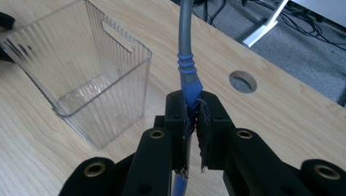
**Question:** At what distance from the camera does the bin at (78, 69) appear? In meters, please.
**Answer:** Approx. 0.245 meters

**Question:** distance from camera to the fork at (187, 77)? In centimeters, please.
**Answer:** Approx. 9.6 centimeters

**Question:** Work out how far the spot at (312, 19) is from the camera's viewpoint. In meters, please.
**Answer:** Approx. 1.615 meters

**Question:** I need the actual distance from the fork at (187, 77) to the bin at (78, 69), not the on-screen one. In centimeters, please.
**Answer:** Approx. 20.4 centimeters

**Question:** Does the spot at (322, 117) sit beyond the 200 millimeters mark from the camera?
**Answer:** Yes

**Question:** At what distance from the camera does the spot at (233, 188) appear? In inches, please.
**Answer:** Approx. 2.6 inches

